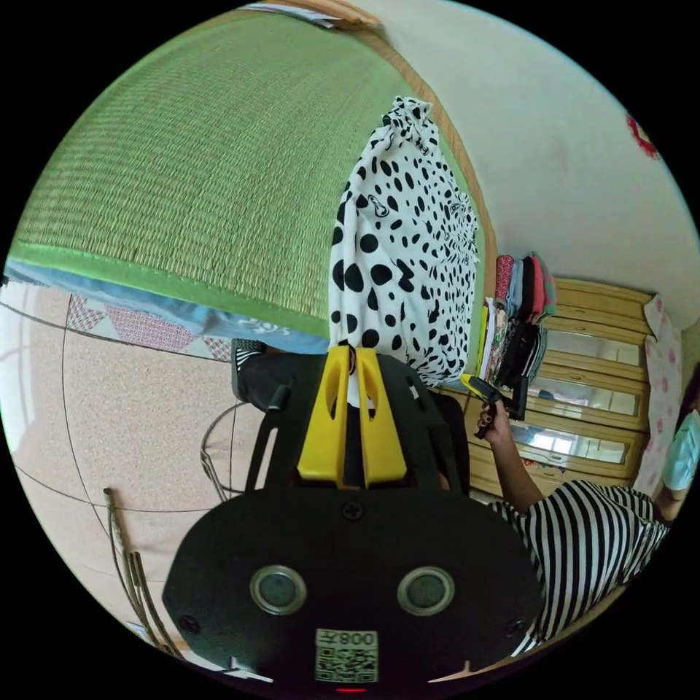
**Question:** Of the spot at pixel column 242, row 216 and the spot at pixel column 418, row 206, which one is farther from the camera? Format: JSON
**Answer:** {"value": "spot at pixel column 418, row 206"}

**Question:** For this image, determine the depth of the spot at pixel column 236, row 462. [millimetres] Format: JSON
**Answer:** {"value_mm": 645}

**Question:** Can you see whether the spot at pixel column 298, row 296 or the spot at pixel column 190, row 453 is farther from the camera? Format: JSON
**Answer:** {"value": "spot at pixel column 190, row 453"}

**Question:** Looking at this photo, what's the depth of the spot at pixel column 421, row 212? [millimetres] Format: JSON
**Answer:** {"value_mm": 280}

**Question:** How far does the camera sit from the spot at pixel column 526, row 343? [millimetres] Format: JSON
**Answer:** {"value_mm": 933}

